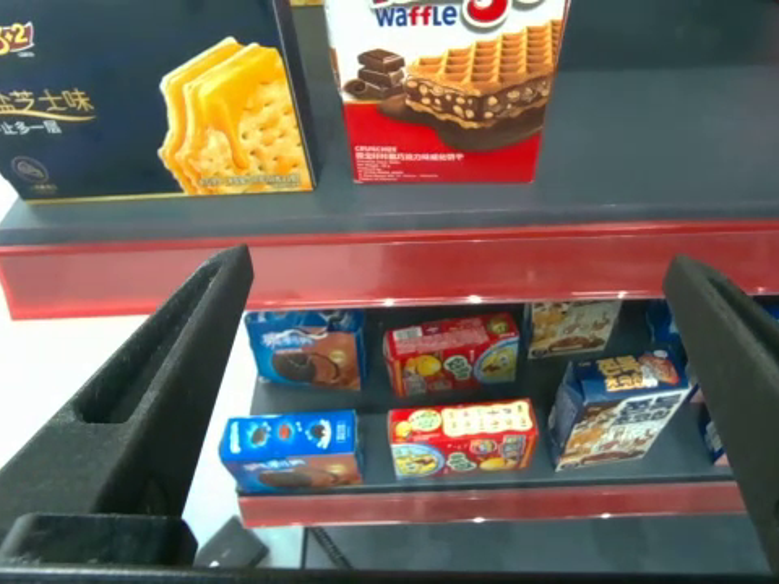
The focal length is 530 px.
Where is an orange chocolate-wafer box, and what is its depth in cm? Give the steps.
Position in the image: (442, 62)
Endpoints: (341, 90), (552, 90)
Size in pixels = 552 - 341 = 211 px
Physical size ≈ 9.6 cm
Depth = focal length * physical size / size in pixels = 530 * 9.6 / 211 = 24.1 cm
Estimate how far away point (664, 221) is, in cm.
26.6
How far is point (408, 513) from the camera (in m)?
0.571
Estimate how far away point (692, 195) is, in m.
0.269
